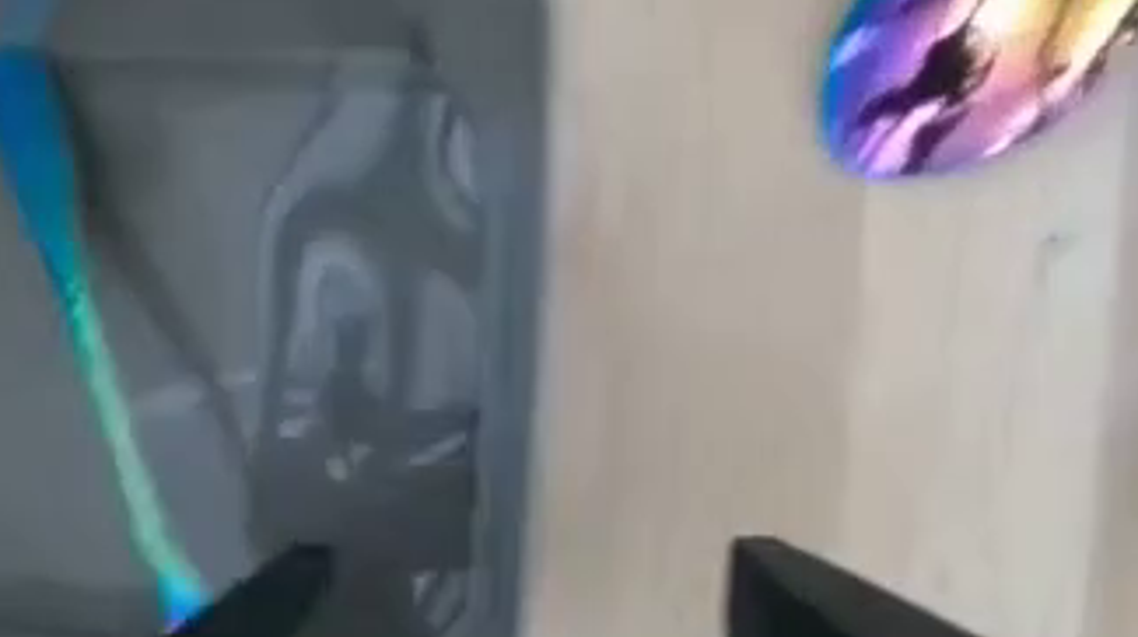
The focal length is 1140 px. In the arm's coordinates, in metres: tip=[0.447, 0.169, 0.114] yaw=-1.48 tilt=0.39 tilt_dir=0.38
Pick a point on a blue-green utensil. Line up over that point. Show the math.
Blue-green utensil: at (85, 330)
Where the gripper would land: (540, 491)
Offset right in the image ≈ -0.092 m
Offset up in the image ≈ 0.033 m
Image right, in the arm's axes = (cos(yaw), sin(yaw)) = (cos(-1.48), sin(-1.48)) = (0.091, -0.996)
Image up, in the arm's axes = (-sin(yaw), cos(yaw)) = (0.996, 0.091)
Move = offset right × image right + offset up × image up = -0.092 × (0.091, -0.996) + 0.033 × (0.996, 0.091) = (0.024, 0.095) m
Goal = tip + move = (0.447, 0.169) + (0.024, 0.095) = (0.471, 0.264) m
Length of the move = √(0.024² + 0.095²) = 0.098 m
Already lined up (within 0.02 m)? 0.098 ≥ 0.02, so no
